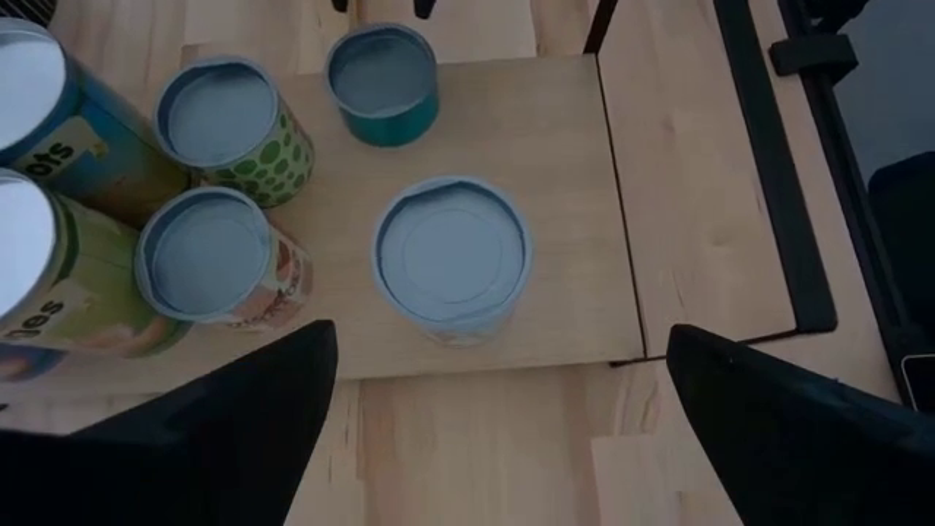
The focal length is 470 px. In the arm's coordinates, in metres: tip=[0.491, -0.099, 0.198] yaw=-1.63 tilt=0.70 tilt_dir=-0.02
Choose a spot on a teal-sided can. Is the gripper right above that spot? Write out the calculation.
Teal-sided can: at (76, 136)
Where the gripper would land: (497, 408)
Error right in the image ≈ -0.186 m
Error up in the image ≈ 0.105 m
Image right, in the arm's axes = (cos(yaw), sin(yaw)) = (cos(-1.63), sin(-1.63)) = (-0.059, -0.998)
Image up, in the arm's axes = (-sin(yaw), cos(yaw)) = (0.998, -0.059)
Move = error right · image right + error up · image up = -0.186 · (-0.059, -0.998) + 0.105 · (0.998, -0.059) = (0.116, 0.179) m
Target = tip + move = (0.491, -0.099) + (0.116, 0.179) = (0.607, 0.080) m
Distance to move = √(0.116² + 0.179²) = 0.213 m
Lined up (within 0.02 m)? 0.213 ≥ 0.02, so no
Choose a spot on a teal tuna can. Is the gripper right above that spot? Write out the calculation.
Teal tuna can: at (382, 67)
Where the gripper would land: (497, 408)
Error right in the image ≈ -0.065 m
Error up in the image ≈ 0.180 m
Image right, in the arm's axes = (cos(yaw), sin(yaw)) = (cos(-1.63), sin(-1.63)) = (-0.059, -0.998)
Image up, in the arm's axes = (-sin(yaw), cos(yaw)) = (0.998, -0.059)
Move = error right · image right + error up · image up = -0.065 · (-0.059, -0.998) + 0.180 · (0.998, -0.059) = (0.183, 0.054) m
Target = tip + move = (0.491, -0.099) + (0.183, 0.054) = (0.674, -0.045) m
Distance to move = √(0.183² + 0.054²) = 0.191 m
Lined up (within 0.02 m)? 0.191 ≥ 0.02, so no
